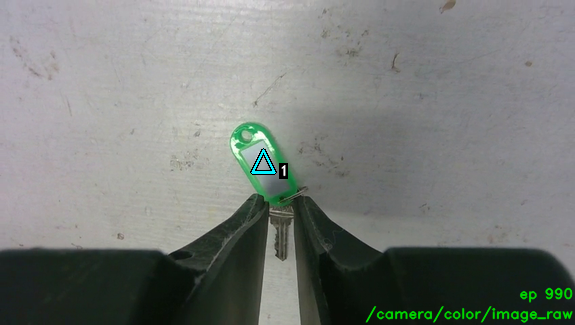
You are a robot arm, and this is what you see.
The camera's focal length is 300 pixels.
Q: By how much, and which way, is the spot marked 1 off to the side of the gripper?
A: 0.008m left, more or less.
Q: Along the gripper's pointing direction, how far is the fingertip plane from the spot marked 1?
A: Still 0.018m.
